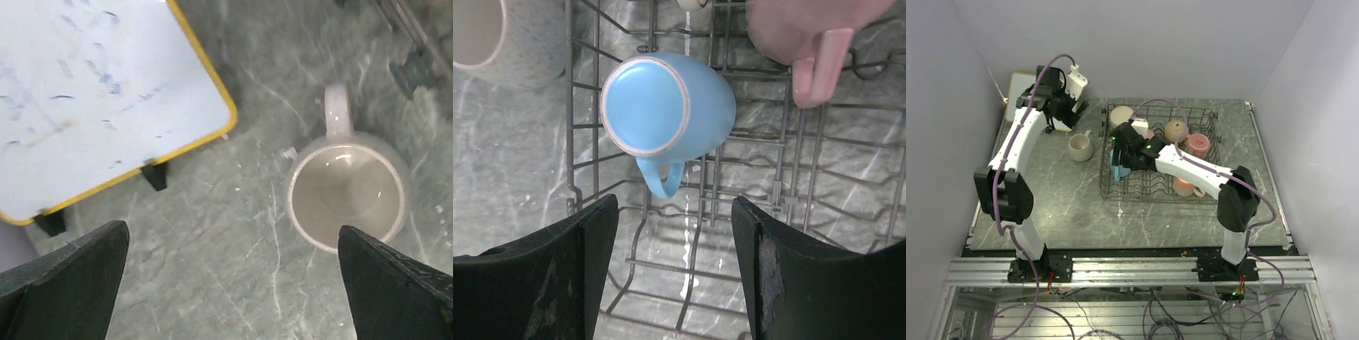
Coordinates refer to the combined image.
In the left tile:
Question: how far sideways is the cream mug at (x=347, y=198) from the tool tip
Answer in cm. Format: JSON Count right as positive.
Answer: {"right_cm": 9.8}

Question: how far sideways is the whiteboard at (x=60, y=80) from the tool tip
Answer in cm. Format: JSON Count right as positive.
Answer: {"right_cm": -15.5}

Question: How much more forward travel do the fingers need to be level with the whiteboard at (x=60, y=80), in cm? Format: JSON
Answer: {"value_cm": 19.5}

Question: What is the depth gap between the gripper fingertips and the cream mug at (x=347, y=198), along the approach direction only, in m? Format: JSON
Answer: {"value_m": 0.130}

